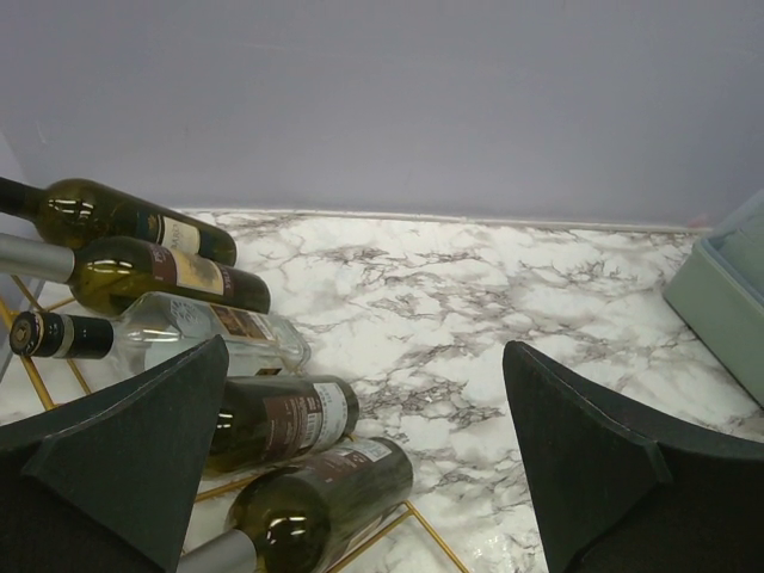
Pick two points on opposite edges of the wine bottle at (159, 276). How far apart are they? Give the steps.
Physical span: about 24.7 cm
Opposite edges: (10, 272), (261, 280)
Apparent span = sqrt((261 - 10)^2 + (280 - 272)^2) = 251 px
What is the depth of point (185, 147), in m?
0.619
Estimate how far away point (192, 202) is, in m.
0.689
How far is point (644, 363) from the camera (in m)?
0.636
